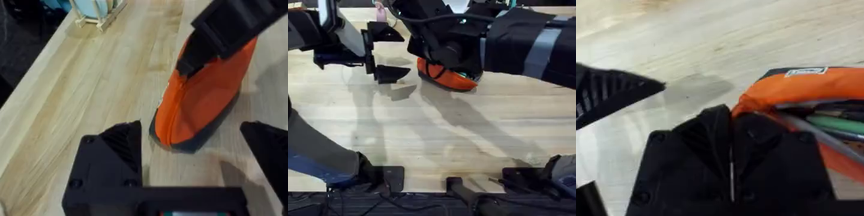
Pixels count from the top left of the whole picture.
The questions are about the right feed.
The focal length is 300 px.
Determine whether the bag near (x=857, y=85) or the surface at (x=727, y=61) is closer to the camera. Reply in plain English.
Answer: Of the bag near (x=857, y=85) and the surface at (x=727, y=61), nearest the camera position is the bag near (x=857, y=85).
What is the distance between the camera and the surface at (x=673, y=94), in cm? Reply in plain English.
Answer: The surface at (x=673, y=94) appears at a camera distance of 39.7 cm.
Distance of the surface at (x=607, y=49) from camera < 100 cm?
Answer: Yes.
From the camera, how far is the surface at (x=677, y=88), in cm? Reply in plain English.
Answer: The surface at (x=677, y=88) appears at a camera distance of 39.5 cm.
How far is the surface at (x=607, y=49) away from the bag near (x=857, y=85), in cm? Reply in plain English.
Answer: The distance of the surface at (x=607, y=49) from the bag near (x=857, y=85) is about 36.7 cm.
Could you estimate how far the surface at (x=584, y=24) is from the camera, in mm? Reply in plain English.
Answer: From the lens, the surface at (x=584, y=24) is about 483 mm away.
